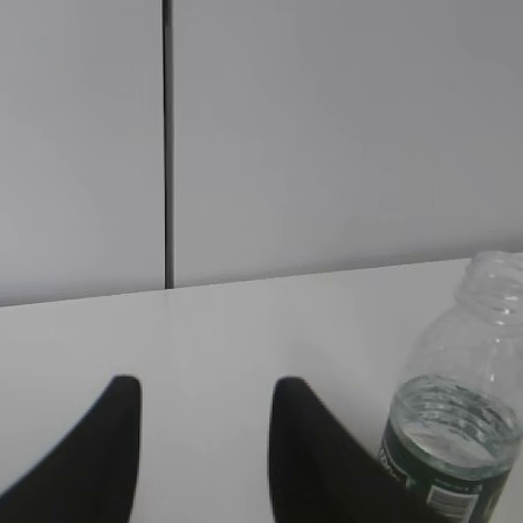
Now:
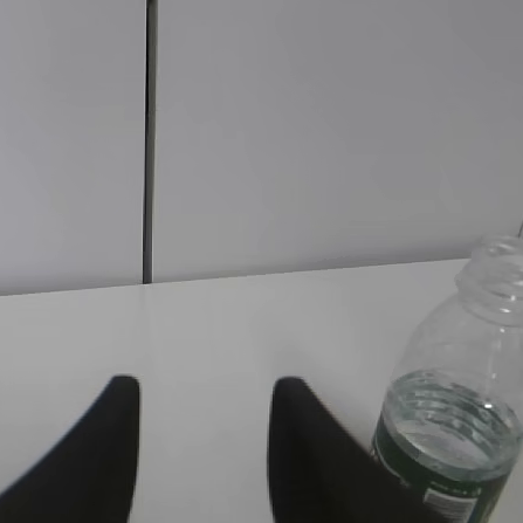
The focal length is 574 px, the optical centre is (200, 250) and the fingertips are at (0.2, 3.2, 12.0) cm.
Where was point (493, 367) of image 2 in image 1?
[491, 372]
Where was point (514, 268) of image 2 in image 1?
[506, 284]
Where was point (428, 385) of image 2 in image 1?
[435, 387]
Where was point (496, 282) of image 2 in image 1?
[490, 297]
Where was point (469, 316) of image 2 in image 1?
[468, 327]
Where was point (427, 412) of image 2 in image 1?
[434, 413]
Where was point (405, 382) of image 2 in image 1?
[411, 385]
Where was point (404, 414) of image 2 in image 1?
[410, 416]
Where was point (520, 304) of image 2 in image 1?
[513, 317]
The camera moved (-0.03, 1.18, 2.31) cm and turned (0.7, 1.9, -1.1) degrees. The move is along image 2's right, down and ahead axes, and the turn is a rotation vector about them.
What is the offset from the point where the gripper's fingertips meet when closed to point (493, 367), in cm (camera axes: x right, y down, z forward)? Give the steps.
In image 1: (491, 372)
Lens distortion: small
Corrected for the turn = (491, 372) rotated by (-0.7, -1.9, 1.1) degrees = (466, 383)
Parallax in x = 466 − 493 = -27 px
Pixels from centre = 466 − 200 = 266 px
Depth = (focal length × move right − pixels from centre × move ahead) / parallax = (574 × (-0.03) − 266 × 2.31) / (-27) = (-17.22 − 614.46) / (-27) = -631.68 / (-27) = 23.4 cm
Right of the camera ≈ 11.8 cm
Down from the camera ≈ 4.7 cm
Offset = (right, down, depth) − fingertips = (11.8, 4.7, 23.4) − (0.2, 3.2, 12.0) = (11.6, 1.5, 11.4) cm
Between the fingers? no
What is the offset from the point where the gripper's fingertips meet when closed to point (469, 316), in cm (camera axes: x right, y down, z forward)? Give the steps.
In image 1: (468, 327)
Lens distortion: small
Corrected for the turn = (468, 327) rotated by (-0.7, -1.9, 1.1) degrees = (444, 338)
Parallax in x = 444 − 469 = -25 px
Pixels from centre = 444 − 200 = 244 px
Depth = (focal length × move right − pixels from centre × move ahead) / parallax = (574 × (-0.03) − 244 × 2.31) / (-25) = (-17.22 − 563.64) / (-25) = -580.86 / (-25) = 23.2 cm
Right of the camera = (x − centre x) × depth / focal length = (469 − 200) × 23.2 / 574 = 10.9 cm
Down from the camera = (y − centre y) × depth / focal length = (316 − 250) × 23.2 / 574 = 2.7 cm
Offset = (right, down, depth) − fingertips = (10.9, 2.7, 23.2) − (0.2, 3.2, 12.0) = (10.7, -0.5, 11.2) cm
Between the fingers? no
